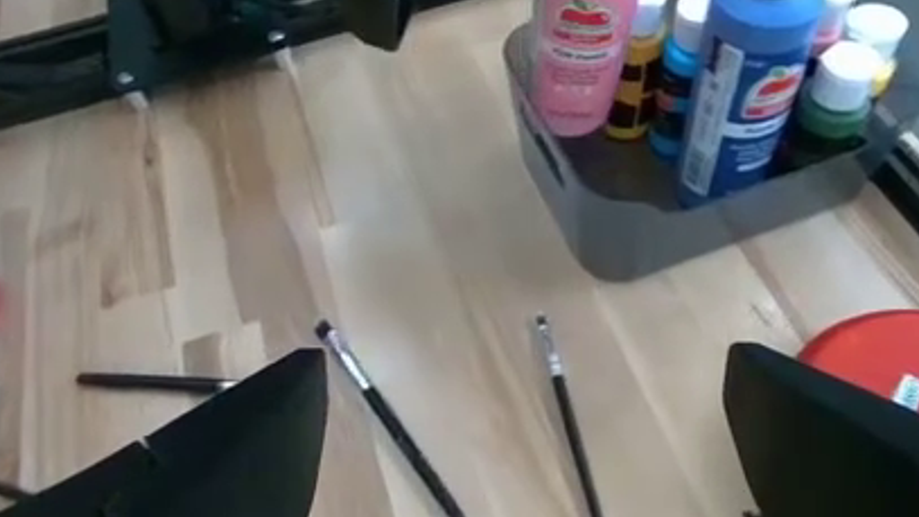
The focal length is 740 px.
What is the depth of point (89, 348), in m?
0.41
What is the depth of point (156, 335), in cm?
40.7
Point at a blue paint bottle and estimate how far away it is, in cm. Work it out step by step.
Position in the image: (768, 5)
Endpoints: (704, 52), (802, 70)
Span in pixels = sqrt((802 - 704)^2 + (70 - 52)^2) = 100 px
Physical span: about 4.4 cm
Distance from the camera = focal length * physical span / span in pixels = 740 * 4.4 / 100 = 32.6 cm
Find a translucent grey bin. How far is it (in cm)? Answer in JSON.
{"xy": [624, 231], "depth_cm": 36.6}
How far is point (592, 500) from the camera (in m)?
0.34
